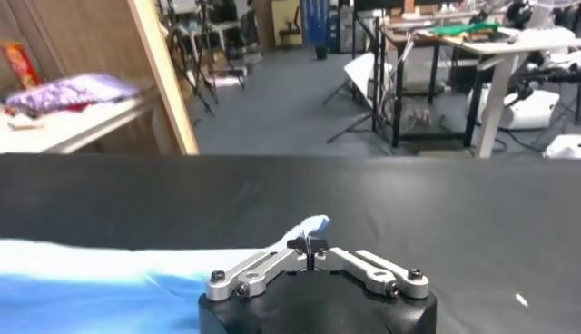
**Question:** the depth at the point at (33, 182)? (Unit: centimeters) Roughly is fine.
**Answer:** Around 53 cm.

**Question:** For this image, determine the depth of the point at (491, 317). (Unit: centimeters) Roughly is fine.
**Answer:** It's 24 cm away.

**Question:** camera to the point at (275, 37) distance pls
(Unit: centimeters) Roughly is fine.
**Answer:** It's 702 cm away.

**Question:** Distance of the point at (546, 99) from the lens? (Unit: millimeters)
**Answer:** About 2045 mm.

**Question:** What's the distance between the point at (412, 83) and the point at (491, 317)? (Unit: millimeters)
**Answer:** 3380 mm

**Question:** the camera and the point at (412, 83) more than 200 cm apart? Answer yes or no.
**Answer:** Yes

